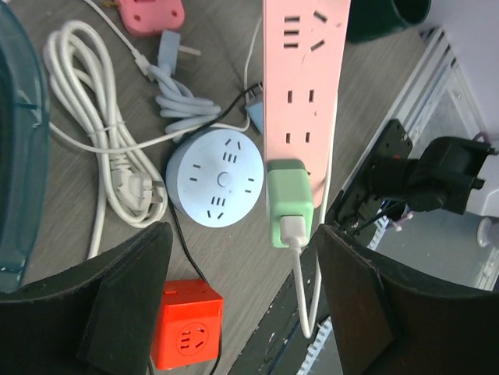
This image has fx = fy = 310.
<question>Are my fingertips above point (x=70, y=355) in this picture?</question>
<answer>Yes.</answer>
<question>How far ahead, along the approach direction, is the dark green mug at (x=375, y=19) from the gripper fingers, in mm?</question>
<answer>About 316mm.</answer>
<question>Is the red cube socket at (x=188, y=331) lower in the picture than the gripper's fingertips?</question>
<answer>Yes.</answer>
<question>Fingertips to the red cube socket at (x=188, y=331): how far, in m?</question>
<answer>About 0.175m.</answer>
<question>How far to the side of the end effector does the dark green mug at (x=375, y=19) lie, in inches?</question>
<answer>Right by 6.3in.</answer>
